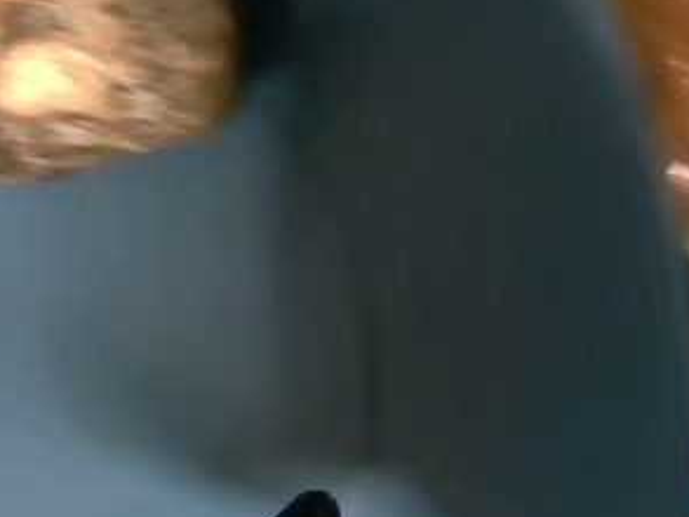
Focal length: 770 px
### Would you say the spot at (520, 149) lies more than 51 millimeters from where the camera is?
Yes.

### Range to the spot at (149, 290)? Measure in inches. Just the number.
5.1

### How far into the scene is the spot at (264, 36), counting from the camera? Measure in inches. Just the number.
4.3

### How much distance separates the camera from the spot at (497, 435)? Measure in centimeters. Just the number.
10.9

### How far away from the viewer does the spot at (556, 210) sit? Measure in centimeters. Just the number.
10.1

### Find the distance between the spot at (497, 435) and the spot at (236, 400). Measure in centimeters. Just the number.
4.3

